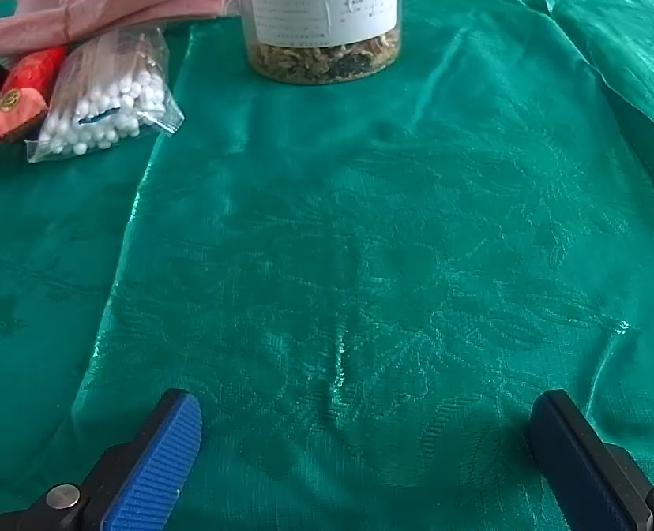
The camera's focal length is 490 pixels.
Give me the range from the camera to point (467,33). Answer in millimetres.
249 millimetres

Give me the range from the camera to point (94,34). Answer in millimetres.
259 millimetres

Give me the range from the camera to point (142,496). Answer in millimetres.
79 millimetres

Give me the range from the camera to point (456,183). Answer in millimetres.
169 millimetres

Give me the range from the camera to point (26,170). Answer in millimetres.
202 millimetres

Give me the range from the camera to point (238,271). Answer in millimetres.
151 millimetres

